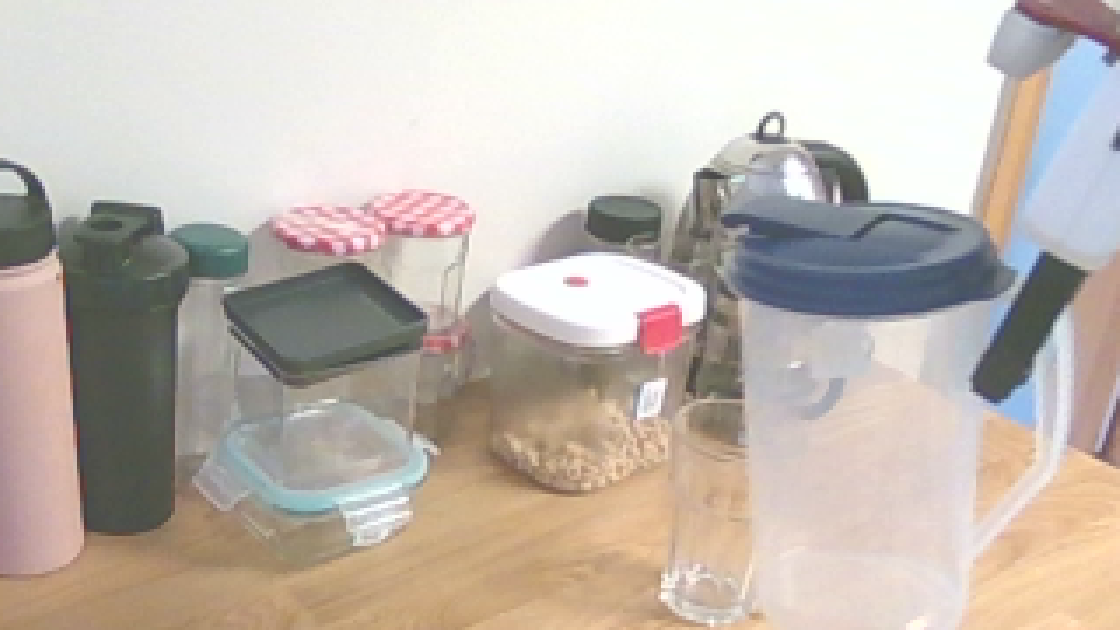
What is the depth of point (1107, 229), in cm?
51.1
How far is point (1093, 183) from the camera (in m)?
0.510
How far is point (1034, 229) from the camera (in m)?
0.529
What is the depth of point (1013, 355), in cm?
63.3
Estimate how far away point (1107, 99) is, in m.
0.503
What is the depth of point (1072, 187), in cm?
51.4
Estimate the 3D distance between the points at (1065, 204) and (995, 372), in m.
0.142
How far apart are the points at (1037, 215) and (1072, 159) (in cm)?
2.4
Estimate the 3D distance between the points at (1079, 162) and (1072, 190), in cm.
1.1
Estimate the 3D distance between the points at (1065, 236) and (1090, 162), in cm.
2.9
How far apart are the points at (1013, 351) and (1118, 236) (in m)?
0.126
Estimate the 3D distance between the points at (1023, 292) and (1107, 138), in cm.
12.2
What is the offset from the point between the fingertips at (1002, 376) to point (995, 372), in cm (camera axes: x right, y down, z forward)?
-0.7, -0.1, -0.9
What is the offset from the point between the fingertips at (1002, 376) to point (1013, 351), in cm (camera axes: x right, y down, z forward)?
-0.4, -1.1, -2.0
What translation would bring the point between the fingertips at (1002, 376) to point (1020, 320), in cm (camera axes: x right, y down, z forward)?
-0.4, -2.5, -2.9
